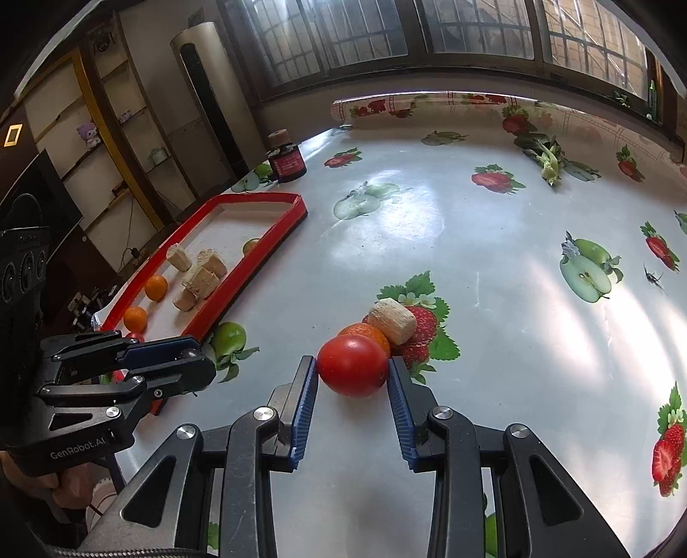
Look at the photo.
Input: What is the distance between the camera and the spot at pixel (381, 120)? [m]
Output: about 0.499 metres
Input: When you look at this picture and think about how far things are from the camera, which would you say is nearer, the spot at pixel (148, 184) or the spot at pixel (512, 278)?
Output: the spot at pixel (512, 278)
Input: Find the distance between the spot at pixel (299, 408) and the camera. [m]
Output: about 0.086 metres
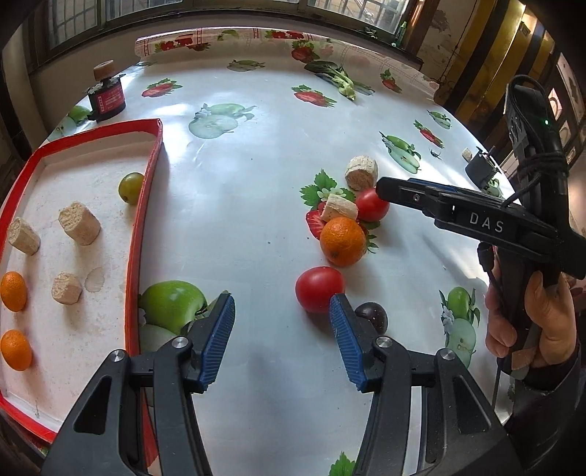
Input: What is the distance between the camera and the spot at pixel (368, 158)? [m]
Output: about 0.201 metres
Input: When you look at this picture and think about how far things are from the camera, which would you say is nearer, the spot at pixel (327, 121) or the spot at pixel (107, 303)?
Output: the spot at pixel (107, 303)
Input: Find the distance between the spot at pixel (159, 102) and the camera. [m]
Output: about 0.263 metres
